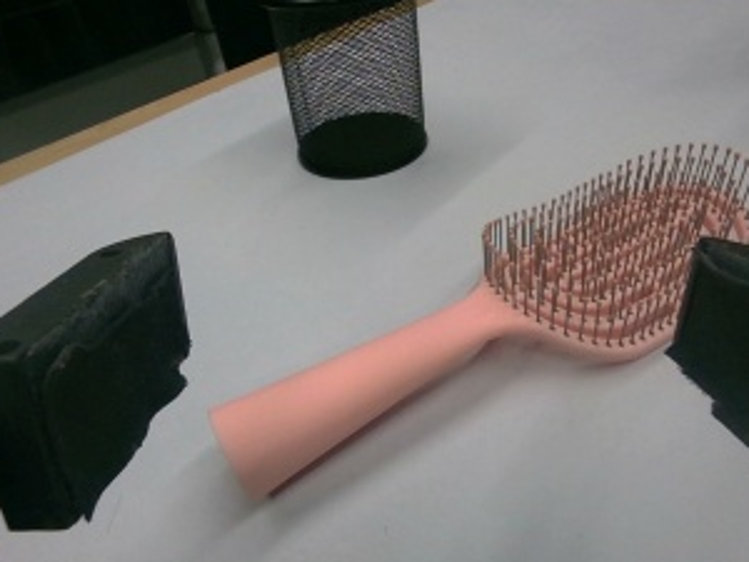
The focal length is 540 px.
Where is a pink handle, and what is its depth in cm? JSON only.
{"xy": [283, 423], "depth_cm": 15.6}
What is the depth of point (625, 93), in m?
0.375
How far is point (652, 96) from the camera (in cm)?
36.9
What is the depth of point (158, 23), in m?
1.670
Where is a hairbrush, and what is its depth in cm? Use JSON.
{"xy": [580, 288], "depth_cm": 20.0}
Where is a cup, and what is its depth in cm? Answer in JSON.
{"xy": [340, 21], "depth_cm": 26.9}
